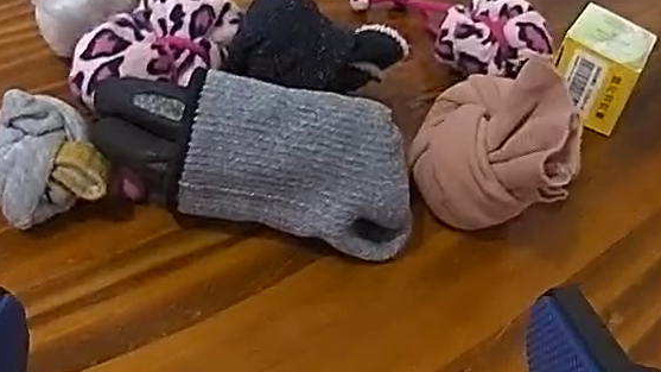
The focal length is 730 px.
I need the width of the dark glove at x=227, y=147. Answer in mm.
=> 51 mm.
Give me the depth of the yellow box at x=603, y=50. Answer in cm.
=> 34.4 cm.
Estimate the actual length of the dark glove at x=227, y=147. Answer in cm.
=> 11.9 cm.
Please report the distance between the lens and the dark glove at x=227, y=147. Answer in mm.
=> 248 mm.
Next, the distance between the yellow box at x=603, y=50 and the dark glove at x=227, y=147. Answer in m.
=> 0.210 m.
